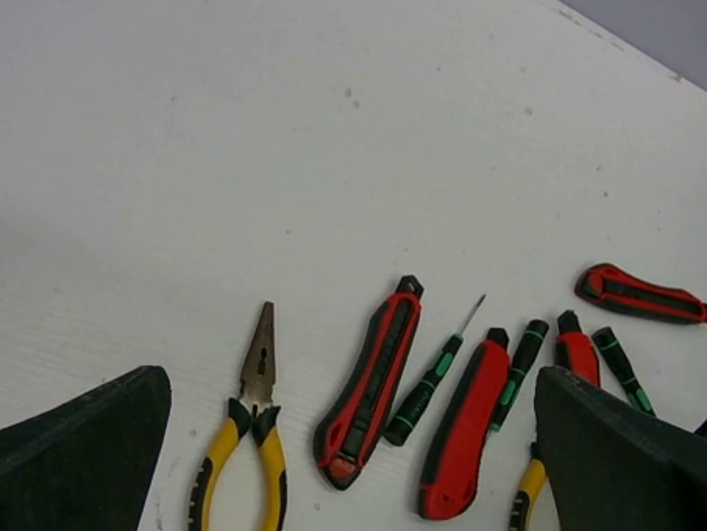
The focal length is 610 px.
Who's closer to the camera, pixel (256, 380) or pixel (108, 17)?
pixel (256, 380)

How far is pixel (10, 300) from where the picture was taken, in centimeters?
35.3 centimeters

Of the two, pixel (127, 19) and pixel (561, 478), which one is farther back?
pixel (127, 19)

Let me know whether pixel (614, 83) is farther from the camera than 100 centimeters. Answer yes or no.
no

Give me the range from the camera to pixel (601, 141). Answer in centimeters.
59.7 centimeters

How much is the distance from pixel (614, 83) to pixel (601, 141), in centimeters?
8.0 centimeters

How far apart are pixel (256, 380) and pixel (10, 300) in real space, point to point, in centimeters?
14.8 centimeters

